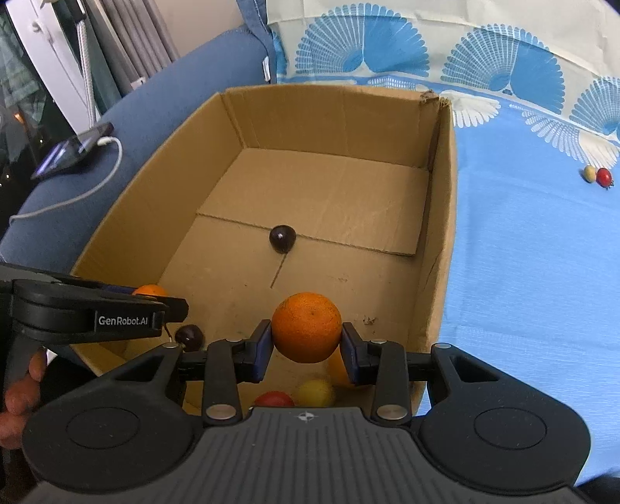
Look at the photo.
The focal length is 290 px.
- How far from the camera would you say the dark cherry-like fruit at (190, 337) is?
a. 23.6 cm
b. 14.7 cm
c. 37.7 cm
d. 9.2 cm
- a
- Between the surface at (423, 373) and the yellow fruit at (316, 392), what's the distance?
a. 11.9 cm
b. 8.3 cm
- a
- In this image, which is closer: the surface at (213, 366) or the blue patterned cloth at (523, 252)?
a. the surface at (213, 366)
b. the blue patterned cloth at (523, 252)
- a
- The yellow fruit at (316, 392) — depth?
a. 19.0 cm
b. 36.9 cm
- a
